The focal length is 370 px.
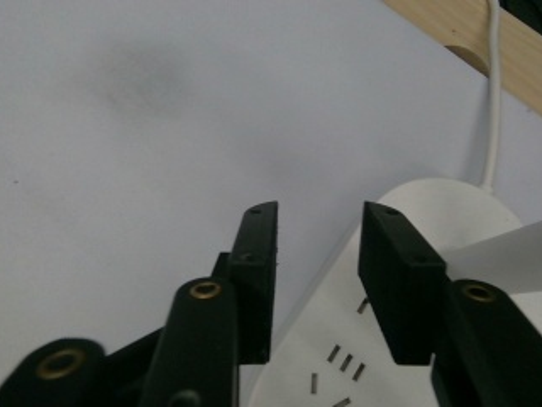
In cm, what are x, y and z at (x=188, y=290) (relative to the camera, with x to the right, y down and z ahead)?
(-1.6, 1.7, 7.2)

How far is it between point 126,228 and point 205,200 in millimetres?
43

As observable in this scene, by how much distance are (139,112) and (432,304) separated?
0.628 ft

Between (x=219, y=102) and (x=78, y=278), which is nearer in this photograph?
(x=78, y=278)

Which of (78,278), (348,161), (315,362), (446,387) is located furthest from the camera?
(348,161)

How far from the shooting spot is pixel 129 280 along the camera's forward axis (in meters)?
0.18

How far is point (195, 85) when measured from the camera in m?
0.22

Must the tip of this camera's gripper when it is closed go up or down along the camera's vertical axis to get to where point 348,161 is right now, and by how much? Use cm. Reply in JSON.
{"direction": "up", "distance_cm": 3.1}

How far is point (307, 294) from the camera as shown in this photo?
0.17 metres

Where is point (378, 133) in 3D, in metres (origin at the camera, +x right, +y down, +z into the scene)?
(0.066, -0.043, 0.224)

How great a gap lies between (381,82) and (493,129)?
0.08m

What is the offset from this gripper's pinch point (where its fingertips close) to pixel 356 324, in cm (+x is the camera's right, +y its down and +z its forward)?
(2.5, 4.6, 4.7)

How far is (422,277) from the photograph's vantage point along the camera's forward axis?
7.4 cm

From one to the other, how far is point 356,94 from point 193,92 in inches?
3.97

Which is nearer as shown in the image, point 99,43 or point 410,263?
point 410,263

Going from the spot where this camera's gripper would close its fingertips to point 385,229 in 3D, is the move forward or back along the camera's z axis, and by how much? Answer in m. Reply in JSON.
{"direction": "back", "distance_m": 0.022}

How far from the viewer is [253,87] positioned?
8.90 inches

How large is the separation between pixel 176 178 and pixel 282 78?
9.1 centimetres

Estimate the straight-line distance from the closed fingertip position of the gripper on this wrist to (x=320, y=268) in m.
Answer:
0.09

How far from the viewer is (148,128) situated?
21.2 centimetres

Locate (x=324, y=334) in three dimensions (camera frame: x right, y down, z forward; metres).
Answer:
(0.023, 0.056, 0.156)

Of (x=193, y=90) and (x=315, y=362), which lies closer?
(x=315, y=362)

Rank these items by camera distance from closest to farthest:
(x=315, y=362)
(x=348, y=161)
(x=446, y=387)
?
(x=446, y=387) < (x=315, y=362) < (x=348, y=161)

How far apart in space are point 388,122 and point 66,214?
7.49 inches

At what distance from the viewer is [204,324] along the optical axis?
0.06 m

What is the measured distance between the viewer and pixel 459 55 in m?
0.29

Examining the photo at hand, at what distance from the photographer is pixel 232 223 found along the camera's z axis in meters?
0.20
